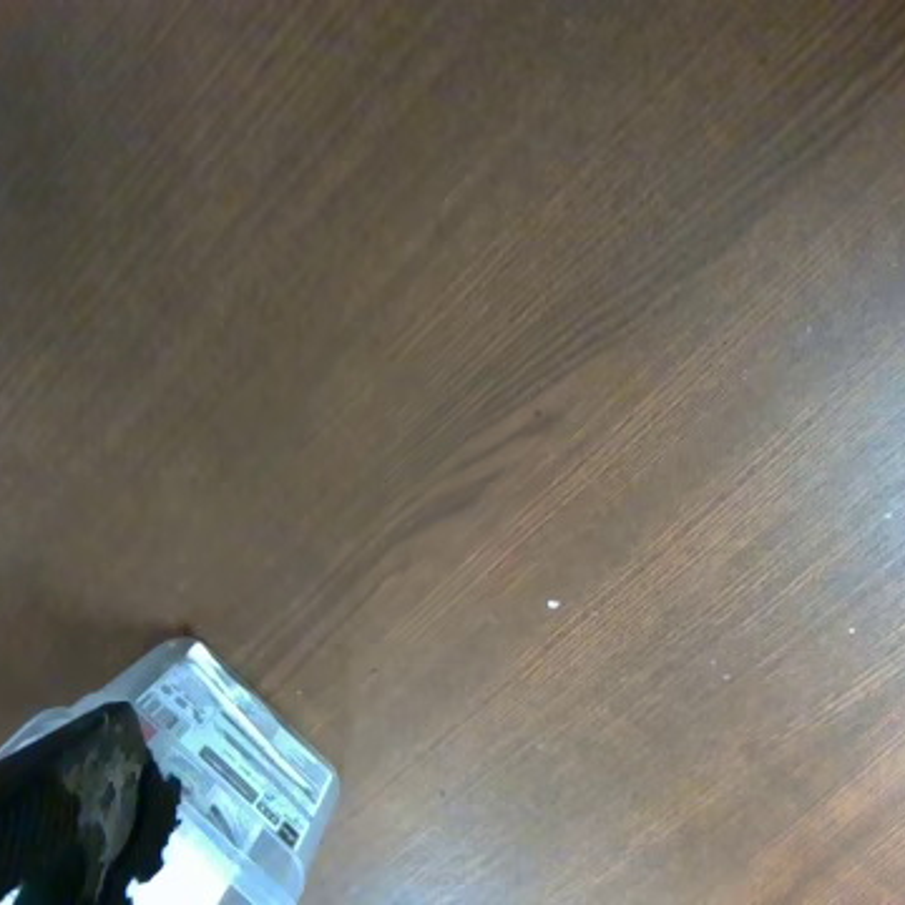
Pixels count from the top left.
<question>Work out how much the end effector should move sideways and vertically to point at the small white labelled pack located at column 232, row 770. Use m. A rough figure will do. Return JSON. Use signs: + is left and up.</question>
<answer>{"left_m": 0.13, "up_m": -0.20}</answer>
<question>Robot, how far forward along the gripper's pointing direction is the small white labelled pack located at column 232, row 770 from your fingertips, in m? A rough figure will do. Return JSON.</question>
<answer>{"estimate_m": 0.19}</answer>
